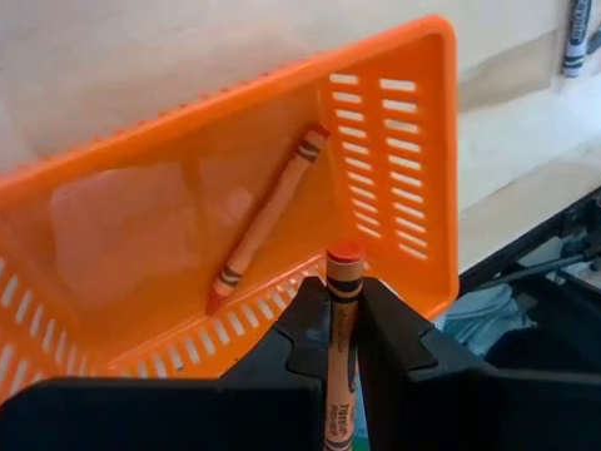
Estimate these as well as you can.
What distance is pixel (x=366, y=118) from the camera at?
approx. 15cm
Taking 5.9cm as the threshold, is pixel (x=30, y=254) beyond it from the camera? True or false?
true
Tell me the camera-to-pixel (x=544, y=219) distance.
approx. 29cm
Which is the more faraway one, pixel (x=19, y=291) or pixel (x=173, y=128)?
pixel (x=19, y=291)
